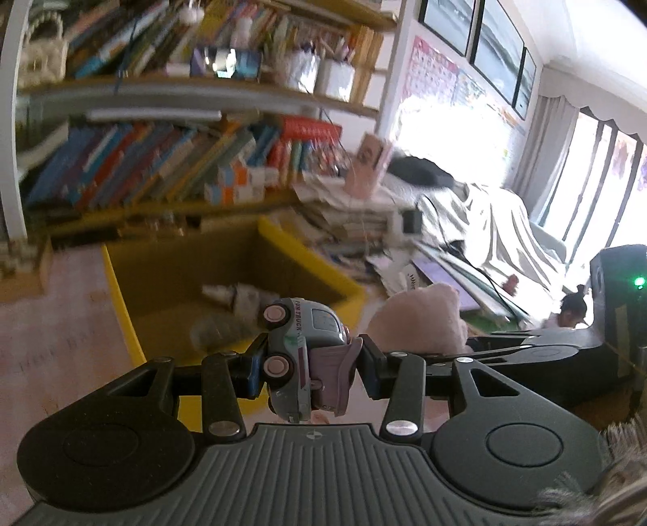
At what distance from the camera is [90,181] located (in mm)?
501

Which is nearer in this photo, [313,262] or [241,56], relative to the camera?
[313,262]

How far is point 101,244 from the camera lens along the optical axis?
1.667 ft

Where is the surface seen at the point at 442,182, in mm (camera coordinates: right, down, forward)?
(629, -414, 1320)

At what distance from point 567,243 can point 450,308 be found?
13.093 ft

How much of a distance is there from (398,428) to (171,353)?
0.345m

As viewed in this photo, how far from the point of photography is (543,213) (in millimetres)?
2866

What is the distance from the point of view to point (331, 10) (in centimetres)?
61.4

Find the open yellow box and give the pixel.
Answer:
(121, 291)

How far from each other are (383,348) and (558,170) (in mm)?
3883

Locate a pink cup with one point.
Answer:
[370, 162]

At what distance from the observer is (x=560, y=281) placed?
206.4 cm

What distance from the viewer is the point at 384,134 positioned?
0.841 m

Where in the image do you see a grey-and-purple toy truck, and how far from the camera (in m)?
(301, 352), 0.123 m

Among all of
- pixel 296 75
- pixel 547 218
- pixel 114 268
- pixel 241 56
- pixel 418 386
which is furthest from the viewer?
pixel 547 218

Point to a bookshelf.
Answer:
(162, 162)

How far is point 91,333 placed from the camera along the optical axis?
32.2 centimetres

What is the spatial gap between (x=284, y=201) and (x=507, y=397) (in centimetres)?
76.3

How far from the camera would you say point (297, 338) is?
0.420 ft

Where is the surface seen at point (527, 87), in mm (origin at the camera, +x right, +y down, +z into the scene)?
(2156, -1817, 2029)

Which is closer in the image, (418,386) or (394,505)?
(394,505)
